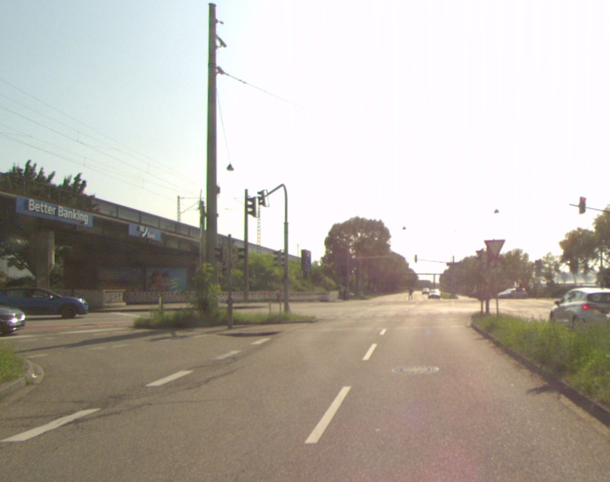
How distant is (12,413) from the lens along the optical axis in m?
8.57

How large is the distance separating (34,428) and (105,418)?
0.76 metres

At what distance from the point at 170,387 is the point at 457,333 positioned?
34.5 feet

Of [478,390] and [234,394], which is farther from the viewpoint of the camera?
[234,394]

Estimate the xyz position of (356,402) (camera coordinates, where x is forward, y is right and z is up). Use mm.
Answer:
(7481, 784, -2331)

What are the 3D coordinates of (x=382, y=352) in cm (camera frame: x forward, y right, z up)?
(1269, 198, -275)

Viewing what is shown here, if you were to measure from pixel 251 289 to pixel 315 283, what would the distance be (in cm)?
1096

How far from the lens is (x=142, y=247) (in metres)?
56.2

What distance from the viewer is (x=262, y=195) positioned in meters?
28.9

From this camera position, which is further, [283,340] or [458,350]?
[283,340]

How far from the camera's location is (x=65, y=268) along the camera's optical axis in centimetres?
5303

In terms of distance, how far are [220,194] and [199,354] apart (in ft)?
34.5

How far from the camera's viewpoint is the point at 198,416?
24.3 feet

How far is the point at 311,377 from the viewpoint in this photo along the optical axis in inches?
390

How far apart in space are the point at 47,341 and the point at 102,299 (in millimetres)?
15415

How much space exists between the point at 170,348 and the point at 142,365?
3124 millimetres

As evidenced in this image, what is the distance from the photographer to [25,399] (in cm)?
969

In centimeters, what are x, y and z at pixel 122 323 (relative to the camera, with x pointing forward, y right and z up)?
(2472, -726, -364)

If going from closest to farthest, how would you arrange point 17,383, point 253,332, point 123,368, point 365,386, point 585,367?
point 585,367 < point 365,386 < point 17,383 < point 123,368 < point 253,332

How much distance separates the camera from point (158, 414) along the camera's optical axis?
772cm

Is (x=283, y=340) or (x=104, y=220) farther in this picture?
(x=104, y=220)

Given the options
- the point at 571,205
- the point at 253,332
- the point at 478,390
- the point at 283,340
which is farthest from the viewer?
the point at 571,205

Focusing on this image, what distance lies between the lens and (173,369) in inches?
469
